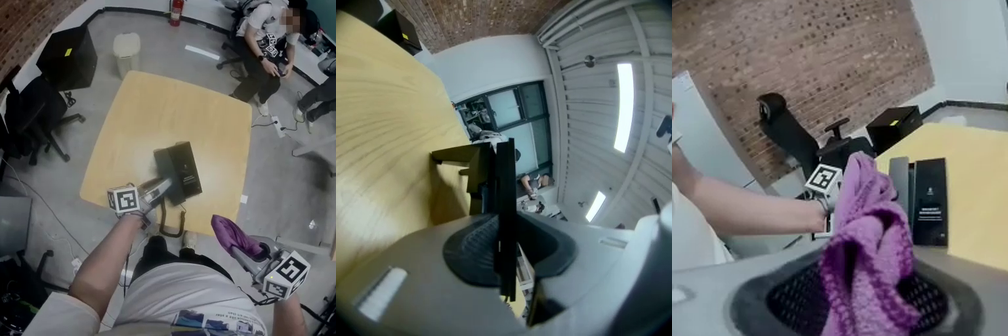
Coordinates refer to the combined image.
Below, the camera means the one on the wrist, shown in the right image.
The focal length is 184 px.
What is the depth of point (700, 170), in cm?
92.6
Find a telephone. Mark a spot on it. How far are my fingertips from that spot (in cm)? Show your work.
Where the fingertips would meet: at (850, 241), depth ≈ 10.7 cm
Telephone: at (929, 202), depth ≈ 33.7 cm
Forward = object depth − fingertip depth = 33.7 − 10.7 = 23.0 cm
Right of the fingertips ≈ 13.6 cm
Down from the fingertips ≈ 3.9 cm
Total distance = √(forward² + right² + down²) = √(23.0² + 13.6² + 3.9²) = 27.0 cm
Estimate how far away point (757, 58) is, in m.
1.411
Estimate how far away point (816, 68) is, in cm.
169.3
